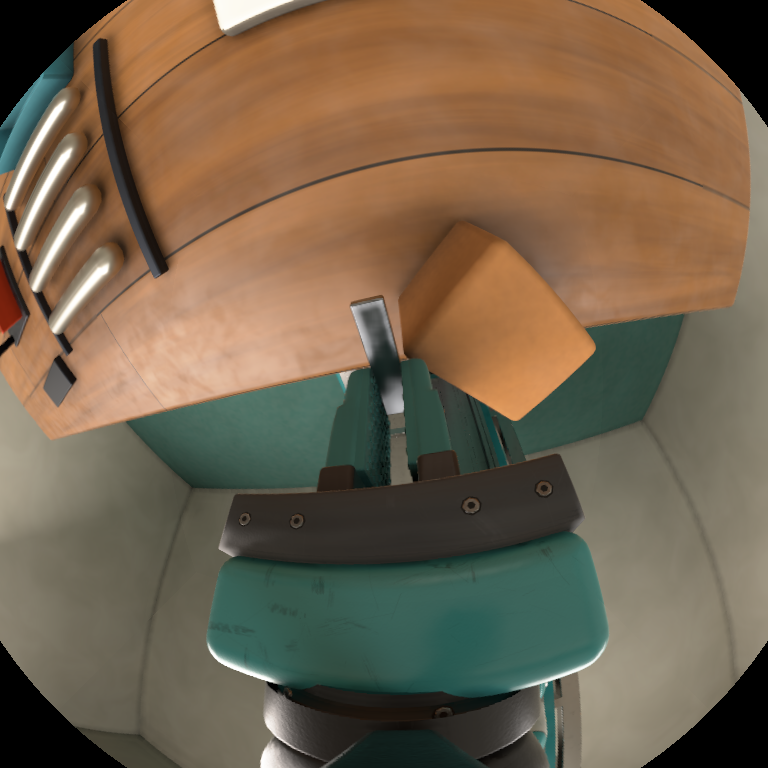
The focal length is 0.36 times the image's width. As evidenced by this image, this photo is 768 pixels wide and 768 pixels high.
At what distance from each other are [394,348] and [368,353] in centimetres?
1.1

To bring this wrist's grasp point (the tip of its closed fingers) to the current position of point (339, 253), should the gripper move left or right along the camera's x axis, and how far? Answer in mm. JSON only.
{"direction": "left", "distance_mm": 33}

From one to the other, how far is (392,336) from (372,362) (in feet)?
0.049

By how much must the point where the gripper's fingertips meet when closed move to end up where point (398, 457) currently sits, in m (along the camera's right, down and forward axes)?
(0.043, 0.236, 0.763)

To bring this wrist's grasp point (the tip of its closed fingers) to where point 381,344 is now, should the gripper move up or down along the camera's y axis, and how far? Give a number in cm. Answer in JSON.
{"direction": "up", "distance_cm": 2.1}

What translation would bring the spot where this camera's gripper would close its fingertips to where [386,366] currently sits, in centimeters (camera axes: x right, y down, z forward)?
(-0.4, -1.3, -1.4)

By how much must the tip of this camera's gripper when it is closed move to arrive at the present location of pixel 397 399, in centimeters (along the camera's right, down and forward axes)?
(0.1, 0.2, -0.2)

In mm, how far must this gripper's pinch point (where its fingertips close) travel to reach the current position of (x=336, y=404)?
1179

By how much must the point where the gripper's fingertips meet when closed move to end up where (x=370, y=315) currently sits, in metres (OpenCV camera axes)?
(-0.010, -0.031, -0.029)

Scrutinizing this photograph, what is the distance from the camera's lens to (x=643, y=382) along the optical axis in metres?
1.191

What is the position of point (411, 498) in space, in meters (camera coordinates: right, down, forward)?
(0.007, 0.027, 0.062)

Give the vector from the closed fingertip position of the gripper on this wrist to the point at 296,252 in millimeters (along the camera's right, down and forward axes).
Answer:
(-61, -89, 27)

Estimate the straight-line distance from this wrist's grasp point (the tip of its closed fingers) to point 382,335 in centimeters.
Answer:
3.4

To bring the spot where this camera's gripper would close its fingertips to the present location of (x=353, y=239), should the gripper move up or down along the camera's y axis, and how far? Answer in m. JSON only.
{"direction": "up", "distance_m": 0.094}

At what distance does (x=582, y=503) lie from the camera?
1.209 meters

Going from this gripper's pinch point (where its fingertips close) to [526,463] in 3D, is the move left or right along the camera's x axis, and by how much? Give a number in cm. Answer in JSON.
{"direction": "right", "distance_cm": 3.0}

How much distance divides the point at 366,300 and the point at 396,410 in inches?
2.25

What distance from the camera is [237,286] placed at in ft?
0.560

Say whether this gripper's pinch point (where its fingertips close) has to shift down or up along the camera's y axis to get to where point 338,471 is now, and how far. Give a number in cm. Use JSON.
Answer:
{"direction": "down", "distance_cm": 2.1}

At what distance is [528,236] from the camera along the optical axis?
14.7 centimetres
